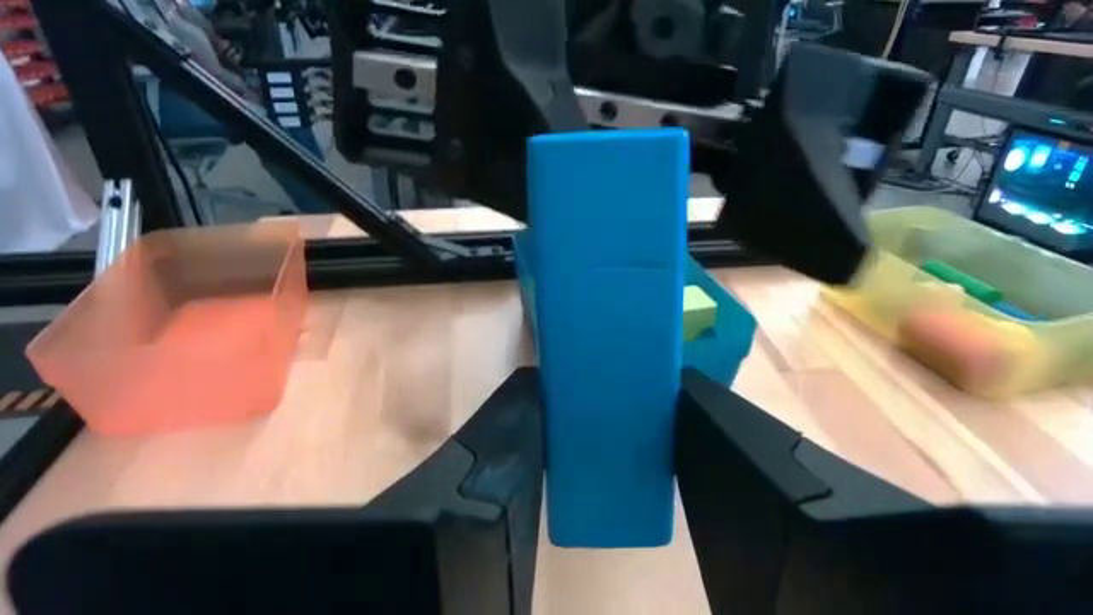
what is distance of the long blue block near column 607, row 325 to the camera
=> ~93mm.
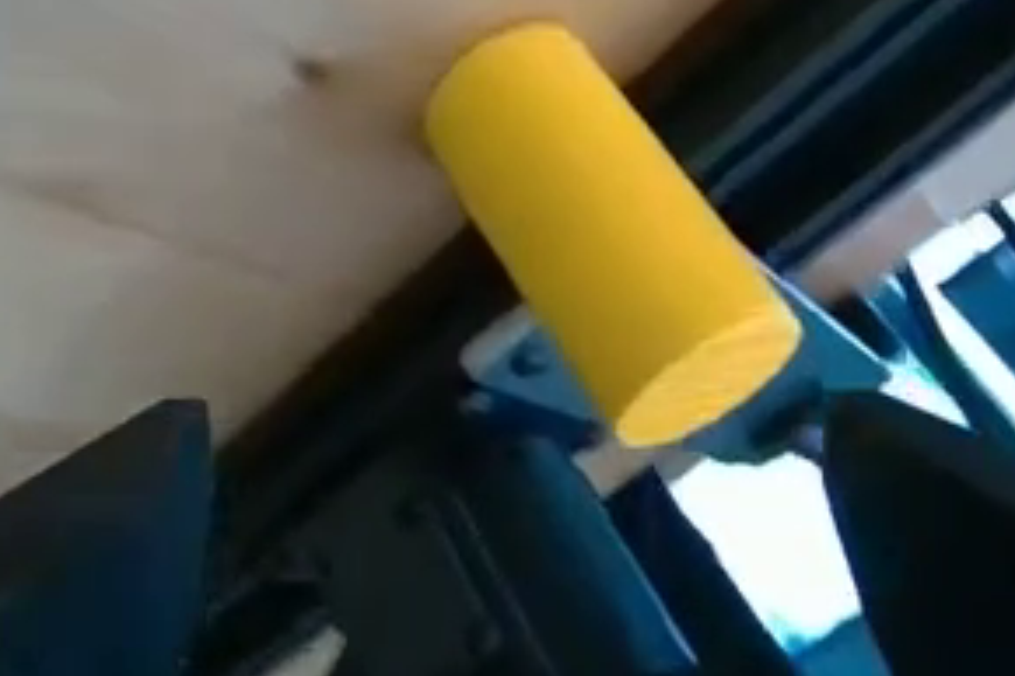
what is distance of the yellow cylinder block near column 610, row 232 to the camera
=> ~166mm.
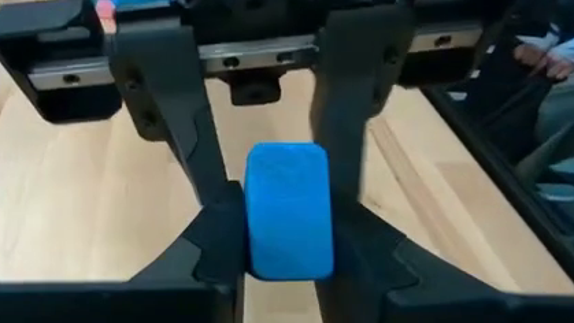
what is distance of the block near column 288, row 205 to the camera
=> ~82mm.
